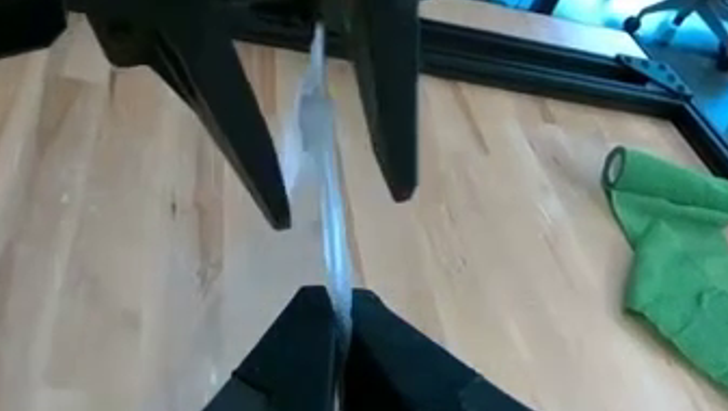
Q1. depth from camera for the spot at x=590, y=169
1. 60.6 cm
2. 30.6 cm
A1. 1.

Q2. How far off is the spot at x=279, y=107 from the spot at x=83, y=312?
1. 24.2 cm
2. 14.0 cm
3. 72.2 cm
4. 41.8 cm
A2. 1.

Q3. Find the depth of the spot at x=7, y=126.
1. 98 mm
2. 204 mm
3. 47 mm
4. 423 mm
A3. 4.

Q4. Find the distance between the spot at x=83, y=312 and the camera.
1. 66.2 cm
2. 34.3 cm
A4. 2.

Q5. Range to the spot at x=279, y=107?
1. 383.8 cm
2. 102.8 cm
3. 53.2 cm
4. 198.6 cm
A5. 3.

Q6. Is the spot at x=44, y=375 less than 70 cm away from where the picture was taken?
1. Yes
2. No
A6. 1.

